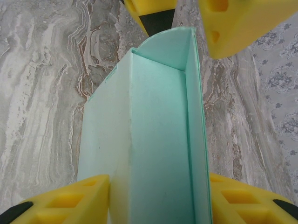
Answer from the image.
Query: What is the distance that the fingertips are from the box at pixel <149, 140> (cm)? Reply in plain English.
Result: Distance is 2.6cm.
